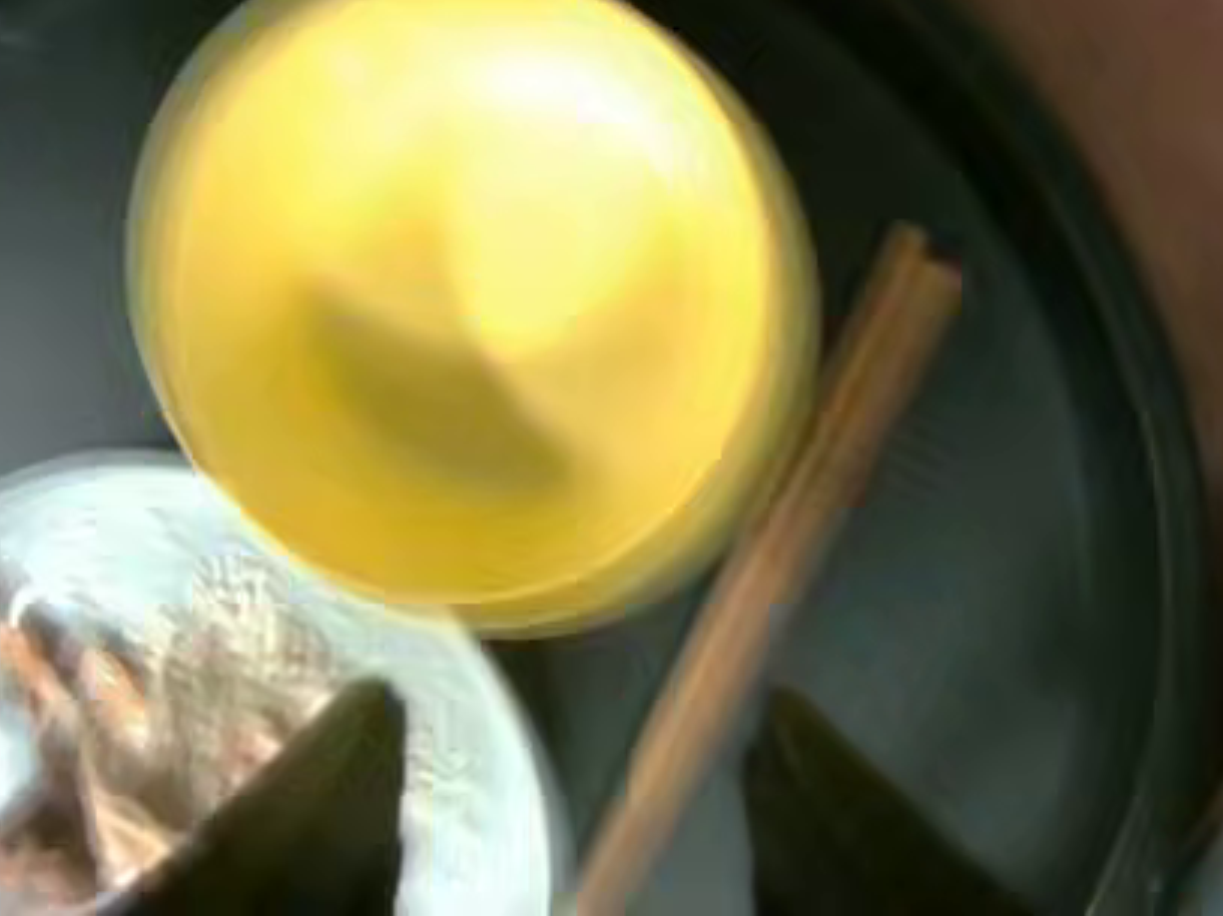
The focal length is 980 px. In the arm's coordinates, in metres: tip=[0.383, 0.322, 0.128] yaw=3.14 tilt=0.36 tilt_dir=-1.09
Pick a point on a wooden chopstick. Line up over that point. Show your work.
Wooden chopstick: at (773, 572)
Going straight down, the gripper lands at: (663, 474)
Offset right in the image ≈ 0.025 m
Offset up in the image ≈ -0.025 m
Image right, in the arm's axes = (cos(yaw), sin(yaw)) = (cos(3.14), sin(3.14)) = (-1.000, 0.002)
Image up, in the arm's axes = (-sin(yaw), cos(yaw)) = (-0.002, -1.000)
Move = offset right × image right + offset up × image up = 0.025 × (-1.000, 0.002) + (-0.025) × (-0.002, -1.000) = (-0.025, 0.025) m
Goal = tip + move = (0.383, 0.322) + (-0.025, 0.025) = (0.358, 0.347) m
Length of the move = √((-0.025)² + 0.025²) = 0.035 m
Lined up before moving (within 0.02 m)? 0.035 ≥ 0.02, so no
